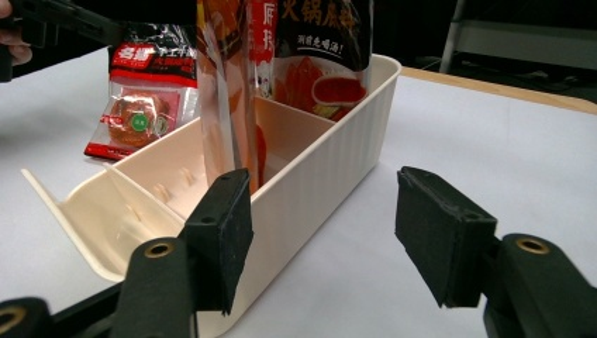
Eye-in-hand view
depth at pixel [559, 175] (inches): 10.4
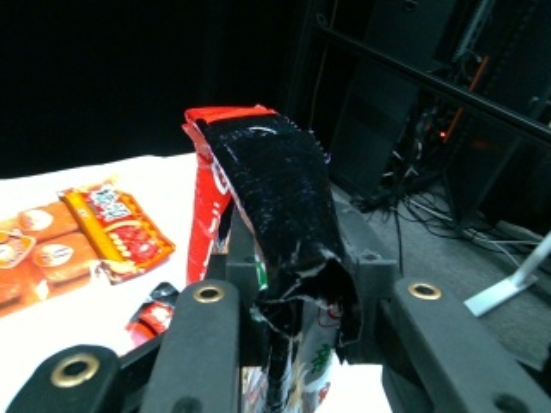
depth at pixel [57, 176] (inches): 21.1
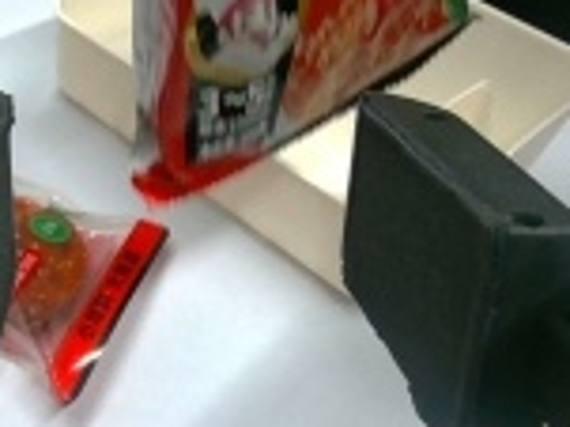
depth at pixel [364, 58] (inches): 11.1
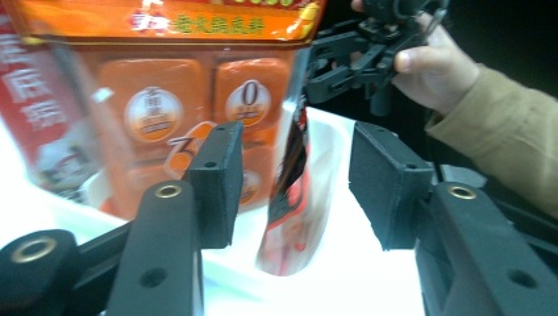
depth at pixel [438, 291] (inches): 2.7
